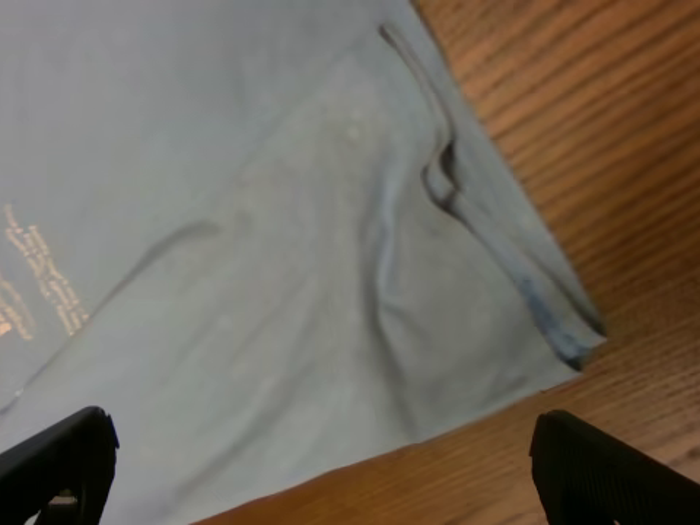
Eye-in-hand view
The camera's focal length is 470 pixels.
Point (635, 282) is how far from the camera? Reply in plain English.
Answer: Point (635, 282) is at a depth of 7 in.
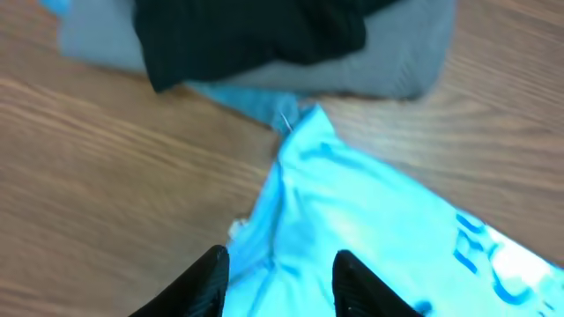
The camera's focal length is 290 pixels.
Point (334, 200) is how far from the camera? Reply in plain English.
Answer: Point (334, 200) is at a depth of 9 in.
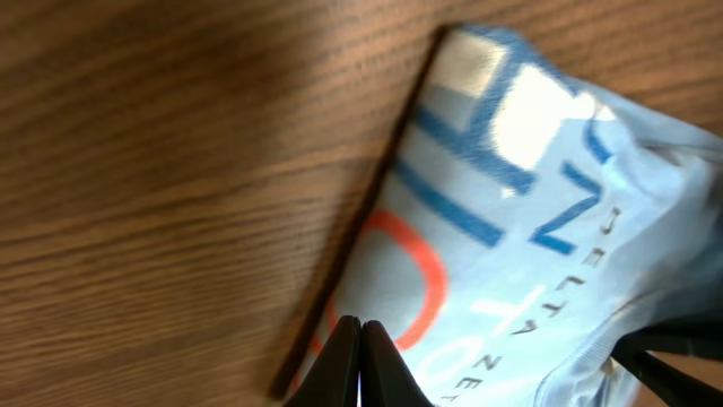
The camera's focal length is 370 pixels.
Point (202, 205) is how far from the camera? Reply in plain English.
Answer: Point (202, 205) is at a depth of 6 in.
